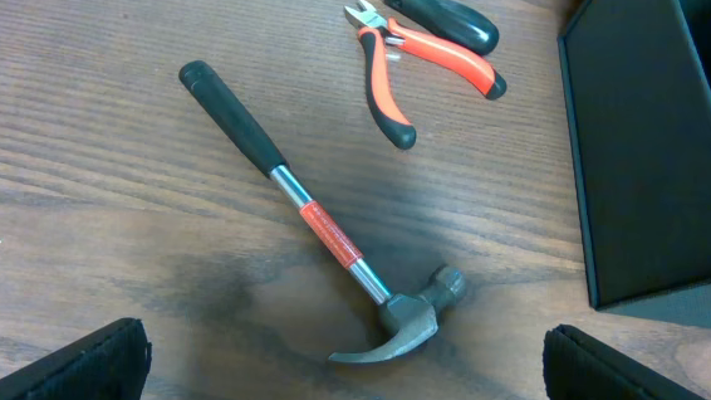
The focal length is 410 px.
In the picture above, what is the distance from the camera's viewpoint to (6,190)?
0.611 ft

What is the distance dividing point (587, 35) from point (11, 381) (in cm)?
28.0

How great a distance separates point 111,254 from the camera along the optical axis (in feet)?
0.587

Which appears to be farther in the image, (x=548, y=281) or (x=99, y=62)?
(x=99, y=62)

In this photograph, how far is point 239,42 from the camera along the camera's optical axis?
0.238 m

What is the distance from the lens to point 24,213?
182 millimetres

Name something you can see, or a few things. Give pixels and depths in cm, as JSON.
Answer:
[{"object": "hammer", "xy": [320, 232], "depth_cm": 18.4}]

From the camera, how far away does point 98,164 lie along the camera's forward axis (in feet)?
0.644

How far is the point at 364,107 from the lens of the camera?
0.227 m

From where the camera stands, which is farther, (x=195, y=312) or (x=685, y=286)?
(x=195, y=312)

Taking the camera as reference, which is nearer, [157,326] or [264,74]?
[157,326]

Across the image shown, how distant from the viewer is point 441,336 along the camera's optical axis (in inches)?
7.05

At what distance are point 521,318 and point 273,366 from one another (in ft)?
0.368

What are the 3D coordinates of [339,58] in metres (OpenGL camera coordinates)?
(-0.009, 0.083, -0.240)

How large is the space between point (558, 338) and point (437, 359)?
9.3 centimetres

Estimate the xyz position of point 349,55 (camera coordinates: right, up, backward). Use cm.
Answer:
(-0.3, 8.5, -24.2)

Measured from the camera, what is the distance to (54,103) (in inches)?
8.19
